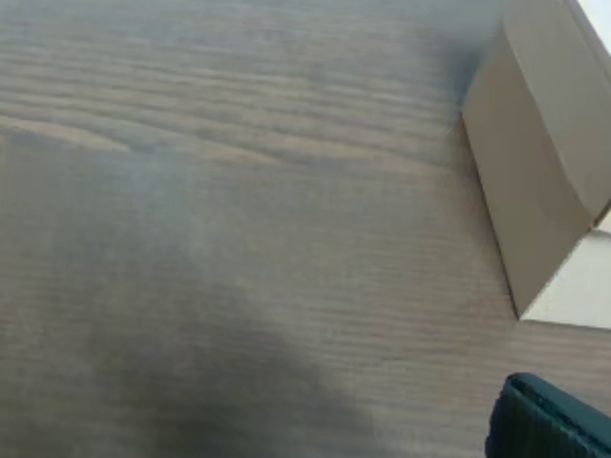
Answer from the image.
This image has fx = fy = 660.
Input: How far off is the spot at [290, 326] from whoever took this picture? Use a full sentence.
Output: The spot at [290, 326] sits 0.266 m from the camera.
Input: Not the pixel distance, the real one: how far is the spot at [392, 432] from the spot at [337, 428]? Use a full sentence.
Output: The spot at [392, 432] and the spot at [337, 428] are 0.019 m apart.
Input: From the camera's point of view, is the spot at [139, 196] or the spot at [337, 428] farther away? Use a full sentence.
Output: Seen from the camera, of the spot at [337, 428] and the spot at [139, 196] the further one is the spot at [139, 196].
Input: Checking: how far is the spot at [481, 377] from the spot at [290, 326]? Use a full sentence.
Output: A string stretched from the spot at [481, 377] to the spot at [290, 326] would measure 0.074 m.
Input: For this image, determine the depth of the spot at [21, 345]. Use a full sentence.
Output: Along the camera's viewing axis, the spot at [21, 345] is 0.236 m out.
